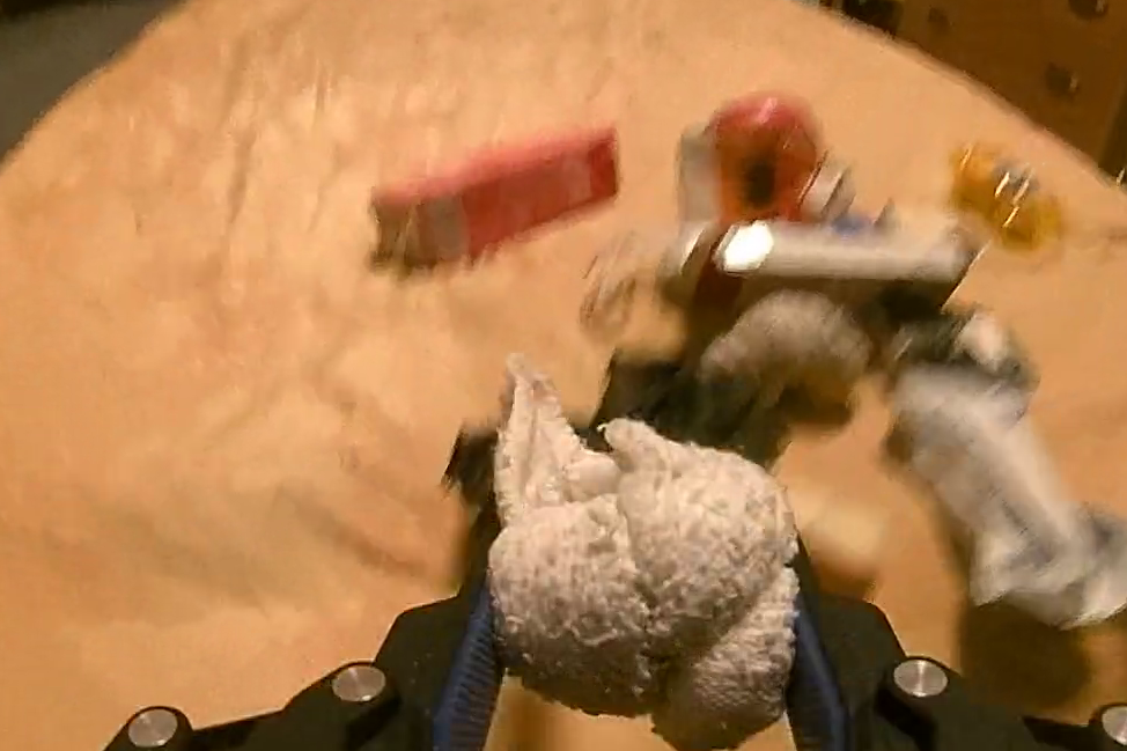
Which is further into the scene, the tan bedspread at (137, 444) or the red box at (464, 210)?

the red box

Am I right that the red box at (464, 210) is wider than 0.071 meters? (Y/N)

N

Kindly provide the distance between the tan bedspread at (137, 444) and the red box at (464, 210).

around 18.0 centimeters

